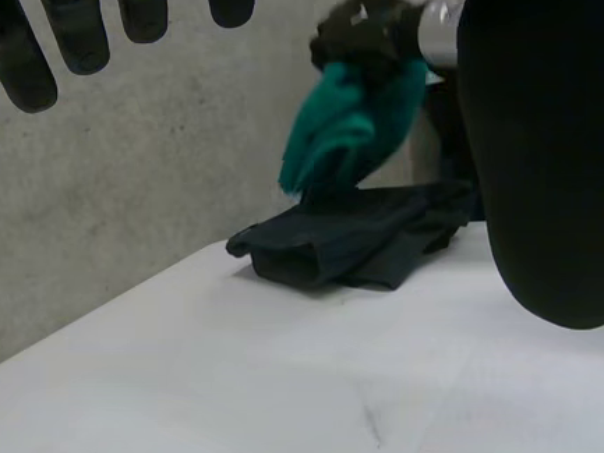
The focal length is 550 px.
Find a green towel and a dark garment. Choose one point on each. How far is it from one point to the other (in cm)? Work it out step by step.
Green towel: pixel (348, 130), depth ≈ 61.4 cm
Dark garment: pixel (353, 237), depth ≈ 57.0 cm
Gap across the image ≈ 12.0 cm
Depth gap = 61.4 - 57.0 = 4.4 cm
Straight-line distance = √(gap across the image² + depth gap²) = √(12.0² + 4.4²) = 12.8 cm
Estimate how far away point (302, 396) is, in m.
0.423
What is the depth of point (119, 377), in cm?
54.3
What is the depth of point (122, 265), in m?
0.836
